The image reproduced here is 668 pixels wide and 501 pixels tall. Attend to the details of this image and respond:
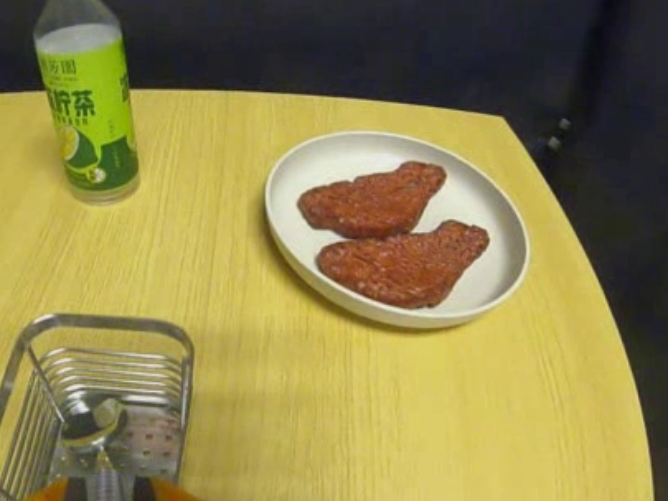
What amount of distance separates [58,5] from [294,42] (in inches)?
14.85

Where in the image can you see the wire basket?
[89,335]

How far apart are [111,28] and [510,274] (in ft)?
1.125

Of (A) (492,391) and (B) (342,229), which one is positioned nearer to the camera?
(A) (492,391)

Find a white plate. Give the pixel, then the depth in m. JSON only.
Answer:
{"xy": [500, 234], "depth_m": 0.427}

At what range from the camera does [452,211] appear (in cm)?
44.8

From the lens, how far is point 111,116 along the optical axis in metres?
0.352

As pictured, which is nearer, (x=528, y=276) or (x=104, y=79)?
(x=104, y=79)

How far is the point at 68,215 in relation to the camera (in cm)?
38.4

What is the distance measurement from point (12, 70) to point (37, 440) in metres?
0.563

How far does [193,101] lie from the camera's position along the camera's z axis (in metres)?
0.538

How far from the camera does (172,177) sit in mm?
440

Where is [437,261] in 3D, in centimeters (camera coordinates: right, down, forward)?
(7.7, 0.8, 39.0)

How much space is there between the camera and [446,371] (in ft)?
1.121

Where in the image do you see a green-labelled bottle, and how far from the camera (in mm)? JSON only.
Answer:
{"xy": [84, 88], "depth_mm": 323}

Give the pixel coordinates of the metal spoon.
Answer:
[103,482]

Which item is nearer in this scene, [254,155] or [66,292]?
[66,292]

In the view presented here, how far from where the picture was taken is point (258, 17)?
590 millimetres

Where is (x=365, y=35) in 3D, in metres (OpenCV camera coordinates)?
(0.061, -0.304, 0.640)

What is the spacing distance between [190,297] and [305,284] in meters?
0.080

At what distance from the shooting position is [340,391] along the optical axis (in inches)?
12.46
